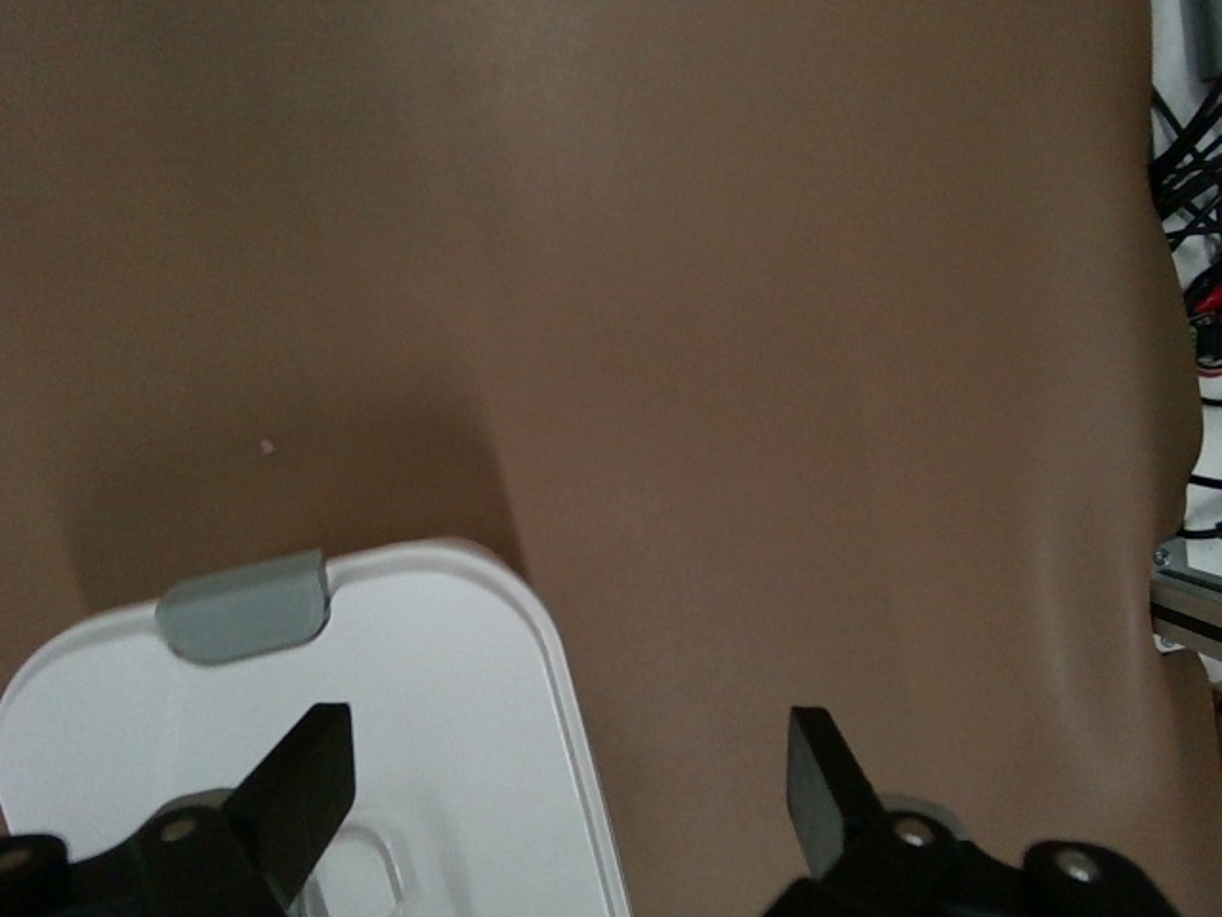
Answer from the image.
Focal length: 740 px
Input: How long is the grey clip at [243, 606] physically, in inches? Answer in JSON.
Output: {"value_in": 2.6}
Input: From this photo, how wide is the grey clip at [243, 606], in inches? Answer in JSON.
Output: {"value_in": 1.4}
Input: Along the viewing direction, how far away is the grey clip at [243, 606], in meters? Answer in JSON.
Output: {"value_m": 0.286}
